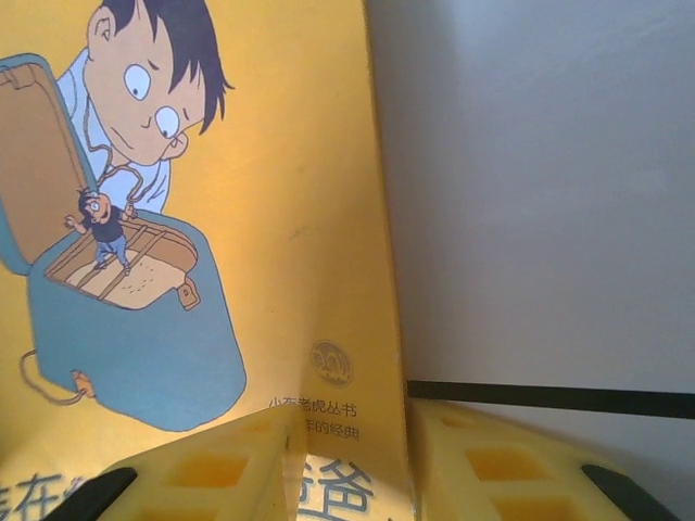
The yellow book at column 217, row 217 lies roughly 5.3 cm from the fingertips.
